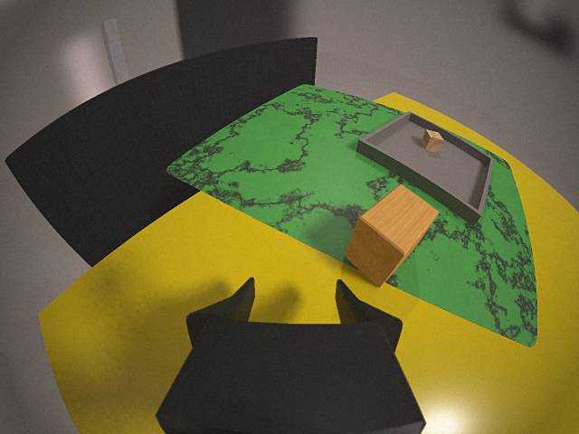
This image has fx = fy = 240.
Prompt: Is the cube at (431, 141) still farther away than 43 cm along the line the tool tip is pointing? Reply YES or NO.
Response: NO.

Prompt: Is the tray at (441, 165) still farther away than 30 cm along the line the tool tip is pointing? Reply YES or NO.
Response: NO.

Prompt: Is the surface at (170, 288) still farther away than 1 cm along the line the tool tip is pointing? Reply YES or NO.
Response: YES.

Prompt: Is the surface at (334, 213) still farther away than 7.1 cm along the line the tool tip is pointing? Reply YES or NO.
Response: YES.

Prompt: Is the surface at (309, 304) still farther away than 1 cm along the line the tool tip is pointing? Reply YES or NO.
Response: YES.

Prompt: What move in the plane at right angles to the fingers makes the tool tip face the block at (389, 233) head-on? No need to be exact. Reply in plain English.
Response: Move the gripper 7 cm to the right and 4 cm up.

